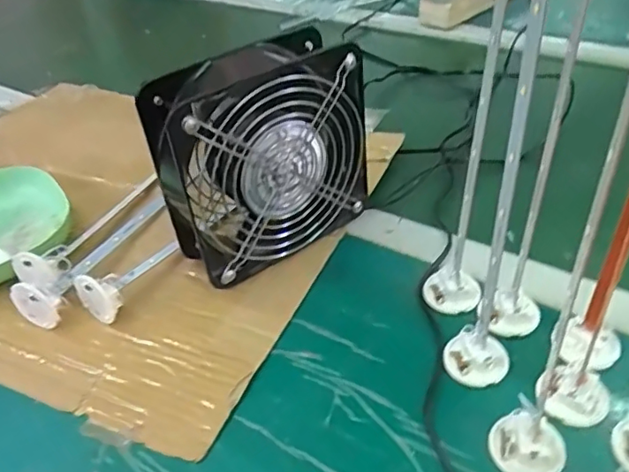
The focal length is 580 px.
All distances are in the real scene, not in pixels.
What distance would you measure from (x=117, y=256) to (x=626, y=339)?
0.377 meters

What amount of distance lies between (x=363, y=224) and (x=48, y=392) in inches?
10.32

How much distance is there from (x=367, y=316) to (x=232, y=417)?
11.4 cm

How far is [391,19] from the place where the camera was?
0.869 meters

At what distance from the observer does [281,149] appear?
394mm

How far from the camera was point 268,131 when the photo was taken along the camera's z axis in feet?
1.242

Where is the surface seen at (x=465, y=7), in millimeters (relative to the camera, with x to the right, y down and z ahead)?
(216, -328, 827)

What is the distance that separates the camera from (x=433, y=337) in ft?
1.253

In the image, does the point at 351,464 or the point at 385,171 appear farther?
the point at 385,171

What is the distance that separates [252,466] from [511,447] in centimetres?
14.3

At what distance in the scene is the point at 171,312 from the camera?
1.371 feet

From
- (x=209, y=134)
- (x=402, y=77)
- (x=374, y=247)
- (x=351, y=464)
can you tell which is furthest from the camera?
(x=402, y=77)

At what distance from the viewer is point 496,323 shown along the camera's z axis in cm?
37.8

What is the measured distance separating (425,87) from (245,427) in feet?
1.724

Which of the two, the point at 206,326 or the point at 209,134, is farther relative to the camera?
the point at 206,326

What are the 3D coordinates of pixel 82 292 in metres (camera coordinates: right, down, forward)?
(-0.164, 0.040, 0.408)

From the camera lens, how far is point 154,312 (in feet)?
1.385

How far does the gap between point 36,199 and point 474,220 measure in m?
0.409

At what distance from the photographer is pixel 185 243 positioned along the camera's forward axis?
0.443 metres

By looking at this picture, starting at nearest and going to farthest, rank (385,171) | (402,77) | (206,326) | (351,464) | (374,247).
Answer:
(351,464) < (206,326) < (374,247) < (385,171) < (402,77)

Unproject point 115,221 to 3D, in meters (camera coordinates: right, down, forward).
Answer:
(-0.169, -0.012, 0.489)

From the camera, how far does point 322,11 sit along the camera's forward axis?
3.015 feet

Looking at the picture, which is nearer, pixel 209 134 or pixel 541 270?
pixel 209 134
